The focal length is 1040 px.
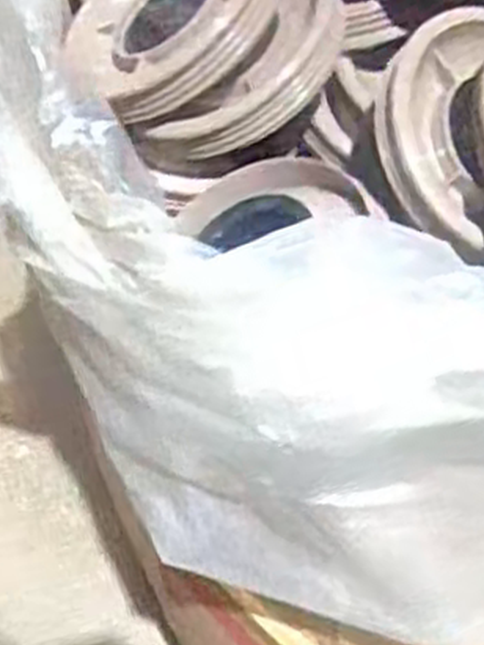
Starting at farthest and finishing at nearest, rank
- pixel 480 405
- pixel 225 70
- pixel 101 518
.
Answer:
pixel 101 518 → pixel 225 70 → pixel 480 405

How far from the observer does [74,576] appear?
989 mm

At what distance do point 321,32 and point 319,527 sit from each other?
25.1 cm

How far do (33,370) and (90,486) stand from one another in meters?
0.16

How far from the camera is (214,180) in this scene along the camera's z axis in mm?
561

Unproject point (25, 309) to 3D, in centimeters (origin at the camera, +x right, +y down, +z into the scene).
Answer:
(-24.0, -1.4, 118.5)

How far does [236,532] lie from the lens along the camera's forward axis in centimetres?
45.6

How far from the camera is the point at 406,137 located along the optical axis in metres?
0.52

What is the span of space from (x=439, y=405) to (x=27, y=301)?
2.845 feet

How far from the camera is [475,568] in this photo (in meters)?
0.44

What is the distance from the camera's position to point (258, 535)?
448 millimetres

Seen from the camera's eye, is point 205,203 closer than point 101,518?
Yes

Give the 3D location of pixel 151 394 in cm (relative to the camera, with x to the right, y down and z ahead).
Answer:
(-3.9, 3.2, 46.1)

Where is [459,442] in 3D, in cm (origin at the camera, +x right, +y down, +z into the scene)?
(8.6, 4.7, 40.3)

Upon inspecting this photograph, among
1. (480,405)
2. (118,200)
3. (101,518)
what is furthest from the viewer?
(101,518)

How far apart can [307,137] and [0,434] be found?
64.3 cm

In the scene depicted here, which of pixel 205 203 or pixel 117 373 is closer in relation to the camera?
pixel 117 373

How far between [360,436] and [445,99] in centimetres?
20.4

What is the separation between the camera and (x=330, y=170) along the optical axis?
1.723 feet

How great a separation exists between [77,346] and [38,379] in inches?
25.13

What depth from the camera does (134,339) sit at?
452 mm

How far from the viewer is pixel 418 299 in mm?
394

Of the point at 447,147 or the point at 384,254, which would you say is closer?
the point at 384,254
